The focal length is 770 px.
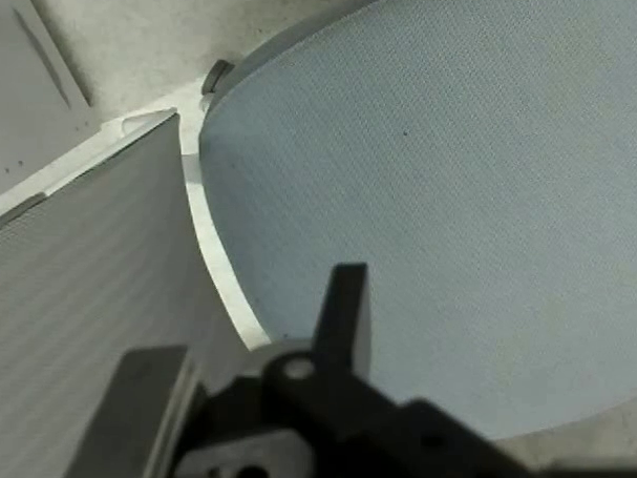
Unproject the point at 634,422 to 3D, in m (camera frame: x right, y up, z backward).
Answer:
(0.583, -0.343, -1.366)

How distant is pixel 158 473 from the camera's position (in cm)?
9.8

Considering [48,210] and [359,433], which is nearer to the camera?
[359,433]

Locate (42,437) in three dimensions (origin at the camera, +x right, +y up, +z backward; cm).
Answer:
(-15.3, -11.2, -47.3)

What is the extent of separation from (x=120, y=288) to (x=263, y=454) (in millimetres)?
429

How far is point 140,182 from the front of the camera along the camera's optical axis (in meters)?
0.53

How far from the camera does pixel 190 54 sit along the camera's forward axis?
1229 millimetres

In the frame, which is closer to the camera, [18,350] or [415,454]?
[415,454]

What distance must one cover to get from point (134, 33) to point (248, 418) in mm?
1196

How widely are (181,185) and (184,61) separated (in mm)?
690

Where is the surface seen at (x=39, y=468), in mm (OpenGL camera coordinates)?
(-155, -129, -472)

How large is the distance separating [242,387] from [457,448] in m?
0.04

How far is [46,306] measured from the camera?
18.19 inches

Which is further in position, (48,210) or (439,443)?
(48,210)

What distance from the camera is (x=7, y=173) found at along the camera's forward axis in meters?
1.01

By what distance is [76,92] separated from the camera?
123.0cm

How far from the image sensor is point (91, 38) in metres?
1.24

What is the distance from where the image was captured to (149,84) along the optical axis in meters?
1.26

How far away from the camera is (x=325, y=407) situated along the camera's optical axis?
108 millimetres

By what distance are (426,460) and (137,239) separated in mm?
472

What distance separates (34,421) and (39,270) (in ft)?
0.28
